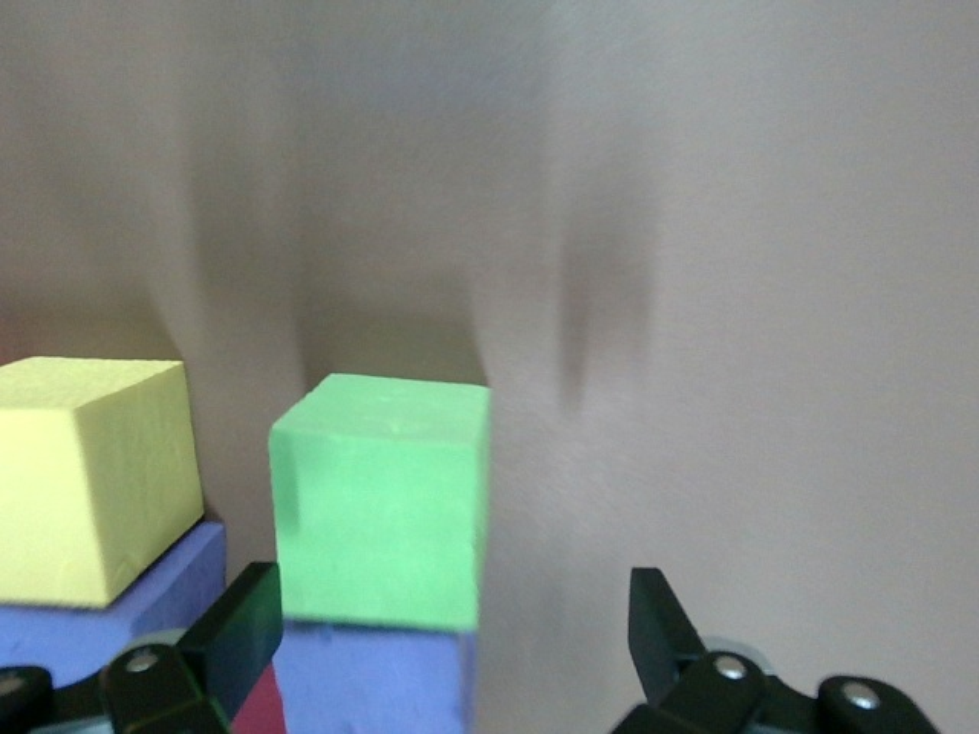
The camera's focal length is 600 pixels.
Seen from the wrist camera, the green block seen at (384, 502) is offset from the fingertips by 1.9 centimeters to the left.
